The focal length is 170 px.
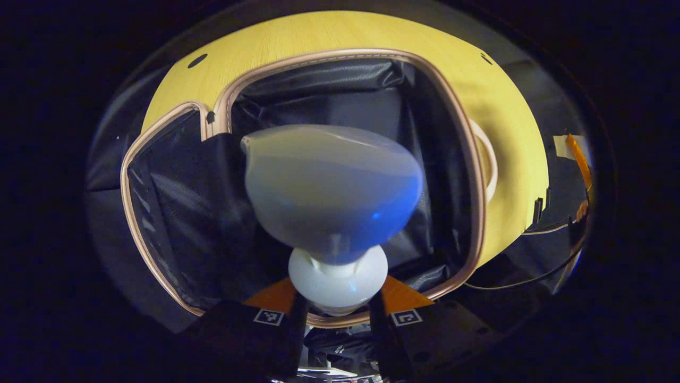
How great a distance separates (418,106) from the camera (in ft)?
0.50

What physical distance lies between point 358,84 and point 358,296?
0.696 feet

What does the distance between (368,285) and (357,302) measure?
1.3 centimetres

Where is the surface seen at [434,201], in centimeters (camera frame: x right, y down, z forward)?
(10.8, 0.9, 18.4)

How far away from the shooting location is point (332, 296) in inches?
3.06

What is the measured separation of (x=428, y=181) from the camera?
183mm

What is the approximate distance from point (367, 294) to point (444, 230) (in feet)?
0.48

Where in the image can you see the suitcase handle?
(491, 165)

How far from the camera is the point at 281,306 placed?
75 millimetres

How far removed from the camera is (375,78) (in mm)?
148

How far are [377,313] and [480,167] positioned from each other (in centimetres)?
15.5

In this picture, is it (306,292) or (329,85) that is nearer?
(306,292)

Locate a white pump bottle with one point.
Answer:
(332, 202)

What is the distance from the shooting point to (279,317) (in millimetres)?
60

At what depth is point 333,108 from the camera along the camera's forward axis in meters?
0.16

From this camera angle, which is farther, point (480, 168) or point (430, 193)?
point (430, 193)

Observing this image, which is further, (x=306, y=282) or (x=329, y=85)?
(x=329, y=85)

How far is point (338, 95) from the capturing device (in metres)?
0.16

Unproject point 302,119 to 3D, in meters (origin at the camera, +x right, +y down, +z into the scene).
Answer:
(-0.044, -0.090, 0.161)
